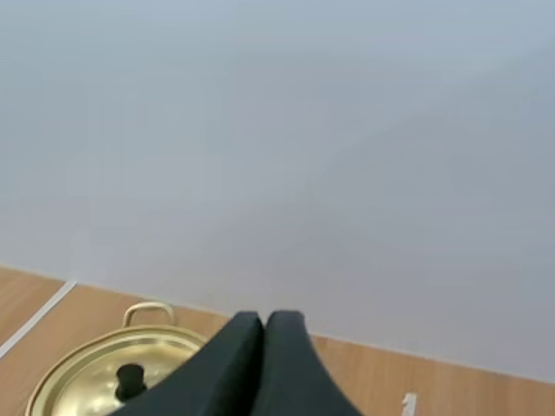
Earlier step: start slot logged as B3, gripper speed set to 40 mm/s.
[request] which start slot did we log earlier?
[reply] The start slot was logged as B3.
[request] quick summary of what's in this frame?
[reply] A gold-coloured pot with a lid and black knob sits on a wood-grain surface by a plain pale wall, with dark gripper fingers at the bottom edge.
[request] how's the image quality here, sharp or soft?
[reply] It's a bit soft and low-detail, with fairly even lighting.
[request] How much distance separates the camera from the pot located at 106,389, in centimetres? Just the number.
[reply] 50.9
[request] Depth reading at point 398,303, in centimetres? Just the number.
[reply] 64.4
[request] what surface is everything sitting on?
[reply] A light wood-grain surface
[request] Checking: how far is the pot located at 106,389 from point 344,385, in centimetres? Just the number.
[reply] 23.3
[request] how far past point 440,71 is point 156,285, depth-wise
Measure in centimetres. Just the number.
[reply] 26.2
